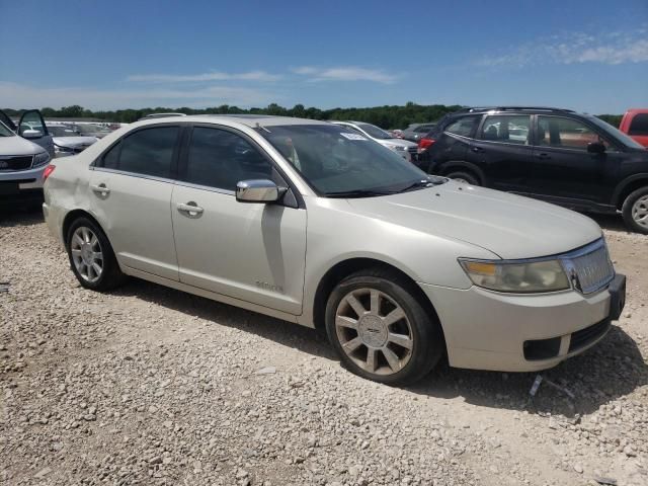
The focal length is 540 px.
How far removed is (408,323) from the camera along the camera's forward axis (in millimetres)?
3039

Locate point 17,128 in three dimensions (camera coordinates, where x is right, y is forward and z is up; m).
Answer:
(-5.88, 10.28, 2.21)

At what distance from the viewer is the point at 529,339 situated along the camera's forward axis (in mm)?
2848

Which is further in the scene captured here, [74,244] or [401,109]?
[401,109]

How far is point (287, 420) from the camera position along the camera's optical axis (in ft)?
9.48

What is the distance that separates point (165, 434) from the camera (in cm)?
277

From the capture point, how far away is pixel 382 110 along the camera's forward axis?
4847cm

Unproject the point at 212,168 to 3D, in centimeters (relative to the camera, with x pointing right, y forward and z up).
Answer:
(-82, 393, 55)

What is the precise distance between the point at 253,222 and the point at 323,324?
2.69ft

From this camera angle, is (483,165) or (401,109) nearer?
(483,165)

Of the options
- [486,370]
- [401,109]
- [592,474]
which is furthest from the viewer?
[401,109]

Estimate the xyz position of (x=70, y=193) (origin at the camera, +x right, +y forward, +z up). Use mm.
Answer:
(-2260, 4770, 438)

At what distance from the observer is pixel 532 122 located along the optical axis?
8273 millimetres

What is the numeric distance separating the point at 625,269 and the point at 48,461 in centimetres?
544

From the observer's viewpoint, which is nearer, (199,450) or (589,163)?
(199,450)

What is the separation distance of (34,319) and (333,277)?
2.52 meters

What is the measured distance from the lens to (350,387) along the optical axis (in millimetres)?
3215

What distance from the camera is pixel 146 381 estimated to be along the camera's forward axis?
3293 mm

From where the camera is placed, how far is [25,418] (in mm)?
2904

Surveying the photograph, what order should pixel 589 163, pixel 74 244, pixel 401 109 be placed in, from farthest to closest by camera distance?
pixel 401 109, pixel 589 163, pixel 74 244

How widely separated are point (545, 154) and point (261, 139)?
579 centimetres

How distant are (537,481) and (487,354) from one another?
0.68 metres

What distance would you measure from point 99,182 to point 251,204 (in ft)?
5.57
